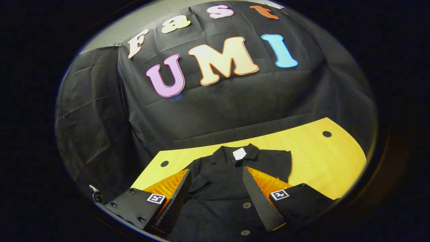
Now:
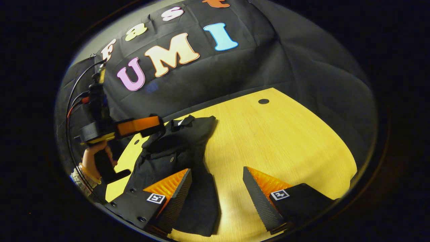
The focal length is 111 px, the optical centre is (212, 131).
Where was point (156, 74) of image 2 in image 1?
[202, 82]
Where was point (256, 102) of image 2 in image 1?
[320, 134]
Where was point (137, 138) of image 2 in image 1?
[165, 158]
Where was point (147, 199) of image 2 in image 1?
on the gripper
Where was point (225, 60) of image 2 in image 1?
[285, 80]
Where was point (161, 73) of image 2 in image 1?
[209, 82]
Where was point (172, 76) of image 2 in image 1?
[222, 87]
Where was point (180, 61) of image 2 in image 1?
[236, 70]
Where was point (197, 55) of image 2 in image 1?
[256, 67]
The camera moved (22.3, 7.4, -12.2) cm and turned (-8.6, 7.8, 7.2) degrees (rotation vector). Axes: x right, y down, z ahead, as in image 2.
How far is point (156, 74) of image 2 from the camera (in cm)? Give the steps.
Same point in image 1: (202, 82)
Lens distortion: too large to triangulate
Depth ≈ 63.2 cm
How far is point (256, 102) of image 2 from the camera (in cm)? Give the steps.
Same point in image 1: (320, 134)
Lens distortion: too large to triangulate
Depth ≈ 50.2 cm
